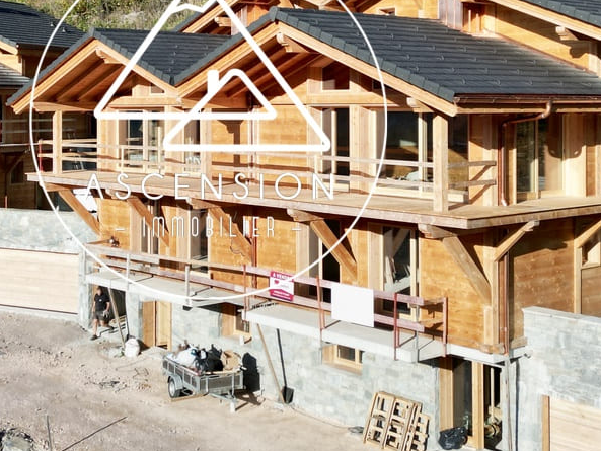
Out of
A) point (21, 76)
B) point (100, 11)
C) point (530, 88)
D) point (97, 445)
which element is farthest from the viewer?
point (100, 11)

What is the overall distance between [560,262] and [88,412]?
9.95m

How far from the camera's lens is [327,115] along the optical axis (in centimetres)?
1779

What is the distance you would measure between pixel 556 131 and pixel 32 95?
33.2 ft

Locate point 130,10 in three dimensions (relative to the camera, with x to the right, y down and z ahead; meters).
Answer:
(-7.29, -9.20, 37.99)

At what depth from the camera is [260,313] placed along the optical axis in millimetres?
18044

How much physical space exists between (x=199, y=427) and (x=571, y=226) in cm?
828

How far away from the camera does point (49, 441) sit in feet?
59.0

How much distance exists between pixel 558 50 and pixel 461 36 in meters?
1.92

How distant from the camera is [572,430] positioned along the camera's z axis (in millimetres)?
15625

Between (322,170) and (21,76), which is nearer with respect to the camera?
(322,170)

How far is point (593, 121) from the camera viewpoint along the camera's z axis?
17794mm

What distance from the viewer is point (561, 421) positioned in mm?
15766

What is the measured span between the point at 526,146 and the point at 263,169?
16.0 ft

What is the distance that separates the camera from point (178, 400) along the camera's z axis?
806 inches

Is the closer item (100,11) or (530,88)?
(530,88)

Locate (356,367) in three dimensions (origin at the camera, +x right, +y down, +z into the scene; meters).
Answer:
(1.07, 2.79, 19.07)

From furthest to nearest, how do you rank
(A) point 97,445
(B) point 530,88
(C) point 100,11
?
1. (C) point 100,11
2. (A) point 97,445
3. (B) point 530,88

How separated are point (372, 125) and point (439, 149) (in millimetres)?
2783

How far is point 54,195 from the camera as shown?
29167mm

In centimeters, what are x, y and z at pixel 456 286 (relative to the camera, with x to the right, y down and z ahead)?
(267, 101, 1651)

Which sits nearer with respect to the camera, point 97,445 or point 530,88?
point 530,88

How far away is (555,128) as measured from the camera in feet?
57.1
